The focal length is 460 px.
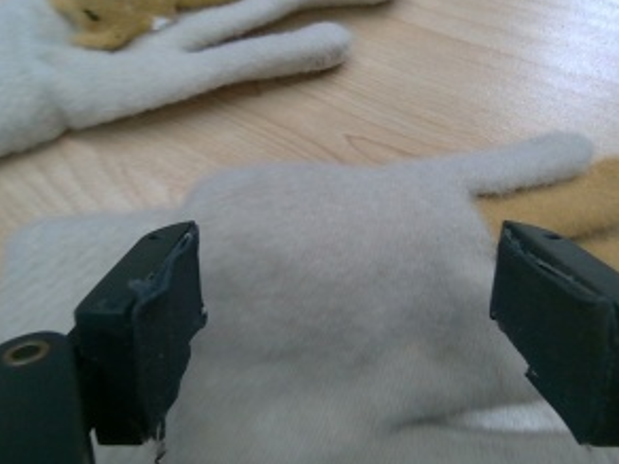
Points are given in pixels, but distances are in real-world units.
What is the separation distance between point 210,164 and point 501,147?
99mm

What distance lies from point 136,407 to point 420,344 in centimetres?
7.4

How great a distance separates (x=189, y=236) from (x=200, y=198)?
0.052 m

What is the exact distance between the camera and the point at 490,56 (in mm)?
177

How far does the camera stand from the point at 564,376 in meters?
0.074

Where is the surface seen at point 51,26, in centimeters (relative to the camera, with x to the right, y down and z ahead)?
(-9.5, -7.6, 16.7)

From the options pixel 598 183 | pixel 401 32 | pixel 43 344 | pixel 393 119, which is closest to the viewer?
pixel 43 344

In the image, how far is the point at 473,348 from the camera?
9.8cm

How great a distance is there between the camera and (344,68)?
0.176 meters

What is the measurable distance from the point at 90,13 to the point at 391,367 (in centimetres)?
15.7

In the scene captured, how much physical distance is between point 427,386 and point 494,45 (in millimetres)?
136

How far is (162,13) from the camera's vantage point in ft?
0.555

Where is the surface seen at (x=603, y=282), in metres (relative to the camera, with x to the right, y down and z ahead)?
(0.044, 0.008, 0.070)

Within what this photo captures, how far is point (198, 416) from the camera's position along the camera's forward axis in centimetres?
10.6

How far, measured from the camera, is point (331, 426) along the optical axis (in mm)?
112

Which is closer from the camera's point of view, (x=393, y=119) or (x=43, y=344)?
(x=43, y=344)

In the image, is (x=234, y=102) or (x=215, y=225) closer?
(x=215, y=225)

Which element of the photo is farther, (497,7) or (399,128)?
(497,7)

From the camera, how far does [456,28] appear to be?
18.5 centimetres

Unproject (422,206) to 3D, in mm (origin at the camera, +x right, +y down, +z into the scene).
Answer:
(33, -7, 133)

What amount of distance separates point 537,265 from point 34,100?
6.24 inches

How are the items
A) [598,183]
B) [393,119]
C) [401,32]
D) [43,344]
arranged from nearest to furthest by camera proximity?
[43,344], [598,183], [393,119], [401,32]

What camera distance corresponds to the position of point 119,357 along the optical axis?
65 millimetres
